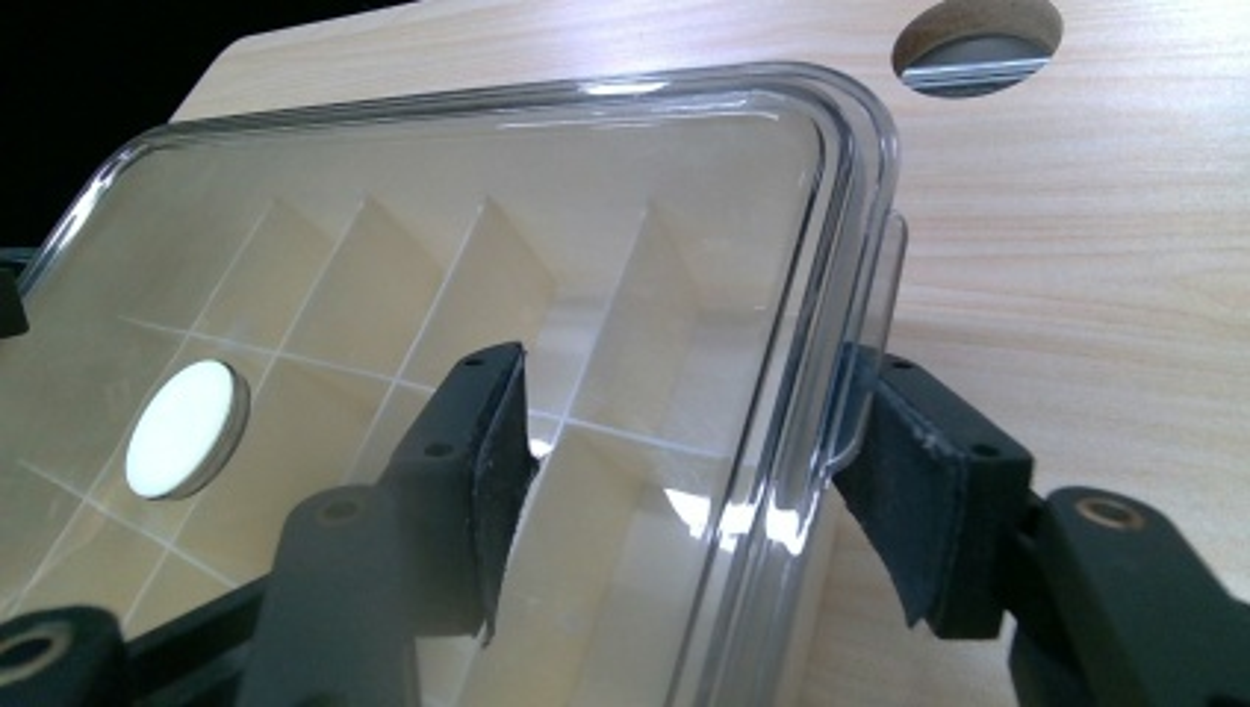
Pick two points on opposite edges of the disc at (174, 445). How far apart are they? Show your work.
Actual span ≈ 3.5 cm
Edge pixels: (130, 489), (243, 377)
Span in the image = √((243 − 130)² + (489 − 377)²) = 159 px
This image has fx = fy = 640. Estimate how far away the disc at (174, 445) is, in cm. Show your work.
Distance = focal length × actual span ÷ span in the image = 640 × 3.5 ÷ 159 = 14.1 cm
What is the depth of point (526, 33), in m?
0.325
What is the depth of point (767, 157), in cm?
13.9
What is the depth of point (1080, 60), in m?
0.191
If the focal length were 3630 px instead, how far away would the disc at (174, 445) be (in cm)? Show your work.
Distance = focal length × actual span ÷ span in the image = 3630 × 3.5 ÷ 159 = 79.9 cm
